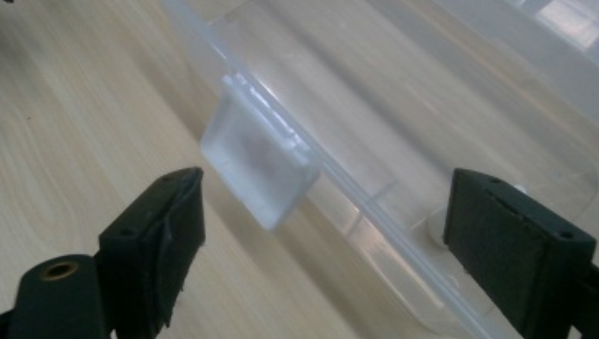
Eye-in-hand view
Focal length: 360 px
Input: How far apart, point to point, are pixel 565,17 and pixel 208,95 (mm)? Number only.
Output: 311
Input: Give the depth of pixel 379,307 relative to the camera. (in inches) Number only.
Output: 9.0
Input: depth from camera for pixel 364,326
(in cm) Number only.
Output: 22.4
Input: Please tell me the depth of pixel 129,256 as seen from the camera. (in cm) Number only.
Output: 6.5
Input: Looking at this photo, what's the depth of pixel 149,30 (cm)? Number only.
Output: 30.3
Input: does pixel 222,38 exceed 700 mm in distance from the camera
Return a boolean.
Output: False
